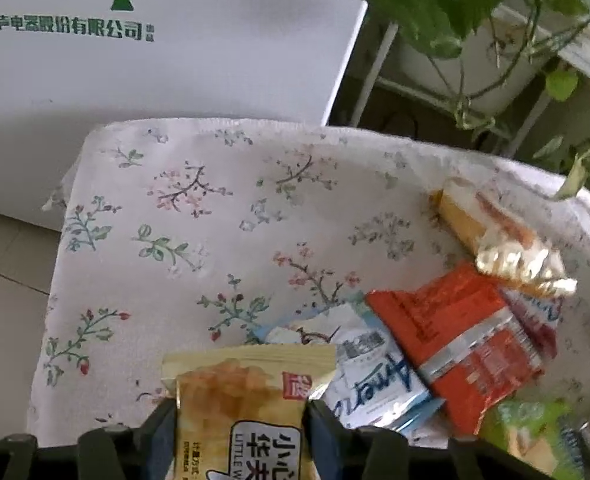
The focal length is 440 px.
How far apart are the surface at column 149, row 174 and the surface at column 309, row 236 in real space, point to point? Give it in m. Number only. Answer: 0.114
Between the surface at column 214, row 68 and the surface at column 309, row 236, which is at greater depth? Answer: surface at column 214, row 68
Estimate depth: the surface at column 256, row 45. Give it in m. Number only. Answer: 0.318
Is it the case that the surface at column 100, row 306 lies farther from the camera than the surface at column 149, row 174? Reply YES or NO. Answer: NO
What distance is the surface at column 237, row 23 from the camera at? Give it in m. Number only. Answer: 0.306
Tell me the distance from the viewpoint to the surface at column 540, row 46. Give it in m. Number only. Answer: 0.292
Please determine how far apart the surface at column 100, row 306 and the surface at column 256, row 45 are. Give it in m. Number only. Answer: 0.228
